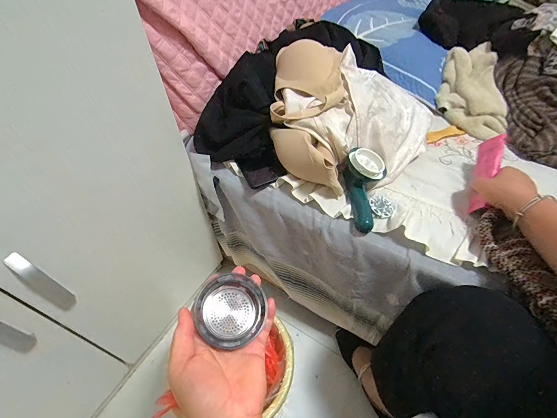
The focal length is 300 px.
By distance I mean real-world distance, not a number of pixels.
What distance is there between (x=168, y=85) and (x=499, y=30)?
83.0 cm

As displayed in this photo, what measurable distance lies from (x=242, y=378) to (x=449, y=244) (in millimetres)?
376

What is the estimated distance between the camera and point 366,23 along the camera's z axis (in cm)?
83.4

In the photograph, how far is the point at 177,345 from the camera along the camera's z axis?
0.913 ft

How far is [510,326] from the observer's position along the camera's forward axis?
41.3 centimetres

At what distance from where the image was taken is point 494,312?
0.427m

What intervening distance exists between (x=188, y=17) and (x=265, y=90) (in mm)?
190

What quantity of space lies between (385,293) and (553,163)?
45.3 centimetres

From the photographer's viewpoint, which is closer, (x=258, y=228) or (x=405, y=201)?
(x=405, y=201)

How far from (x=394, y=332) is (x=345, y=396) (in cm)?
25.0

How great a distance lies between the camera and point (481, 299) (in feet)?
1.434

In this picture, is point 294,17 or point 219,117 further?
point 294,17

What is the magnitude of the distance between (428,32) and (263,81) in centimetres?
59.4

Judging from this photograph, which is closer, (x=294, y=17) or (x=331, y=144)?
(x=331, y=144)

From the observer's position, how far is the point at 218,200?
645 mm

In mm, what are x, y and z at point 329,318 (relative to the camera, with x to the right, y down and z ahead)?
(123, 262, 717)

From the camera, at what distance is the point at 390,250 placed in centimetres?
48.9

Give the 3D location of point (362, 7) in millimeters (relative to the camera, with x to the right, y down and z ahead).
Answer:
(253, -605, 898)

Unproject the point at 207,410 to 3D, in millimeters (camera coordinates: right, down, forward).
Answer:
(-59, 168, 249)

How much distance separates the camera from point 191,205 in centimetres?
67.2

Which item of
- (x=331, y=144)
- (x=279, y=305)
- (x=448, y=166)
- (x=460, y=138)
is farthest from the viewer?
(x=279, y=305)

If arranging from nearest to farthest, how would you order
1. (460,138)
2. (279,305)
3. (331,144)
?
(331,144) → (460,138) → (279,305)

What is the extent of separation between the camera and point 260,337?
1.045 ft
